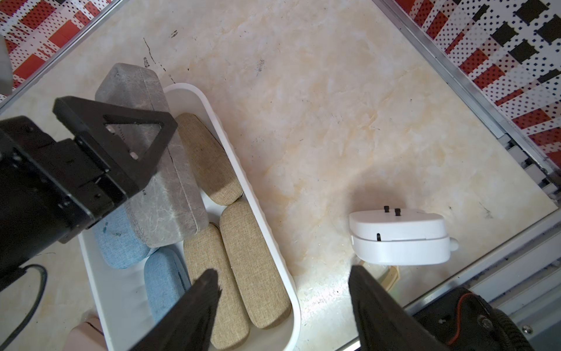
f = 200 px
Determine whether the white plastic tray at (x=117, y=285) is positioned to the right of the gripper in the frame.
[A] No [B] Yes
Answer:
[A]
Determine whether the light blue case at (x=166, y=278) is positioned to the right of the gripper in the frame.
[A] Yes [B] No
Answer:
[B]
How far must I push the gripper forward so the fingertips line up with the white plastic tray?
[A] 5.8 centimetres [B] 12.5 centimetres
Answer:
[B]
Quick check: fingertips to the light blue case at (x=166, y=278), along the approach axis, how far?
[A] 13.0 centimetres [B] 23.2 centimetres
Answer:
[A]
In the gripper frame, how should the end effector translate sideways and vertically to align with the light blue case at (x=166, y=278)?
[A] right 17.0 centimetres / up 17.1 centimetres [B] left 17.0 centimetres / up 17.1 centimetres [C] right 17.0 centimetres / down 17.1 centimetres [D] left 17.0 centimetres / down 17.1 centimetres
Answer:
[D]
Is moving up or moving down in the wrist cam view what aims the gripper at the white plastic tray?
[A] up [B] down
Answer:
[B]
